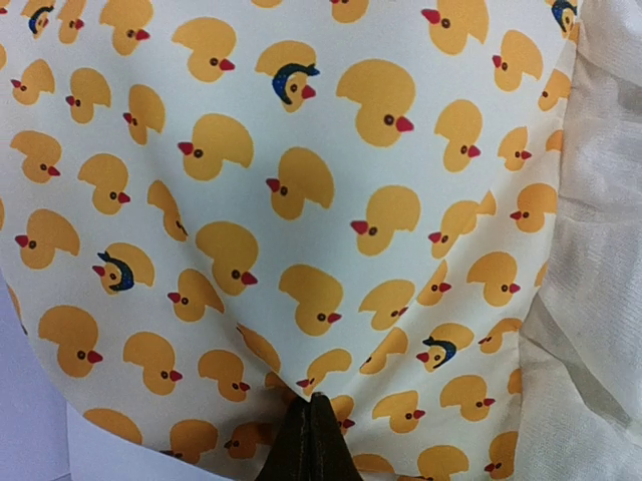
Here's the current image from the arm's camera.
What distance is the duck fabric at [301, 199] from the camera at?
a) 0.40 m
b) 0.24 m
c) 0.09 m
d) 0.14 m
c

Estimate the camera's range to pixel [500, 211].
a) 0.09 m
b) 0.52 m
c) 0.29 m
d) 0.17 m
a

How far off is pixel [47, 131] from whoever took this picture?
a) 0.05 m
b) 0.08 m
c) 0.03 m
b

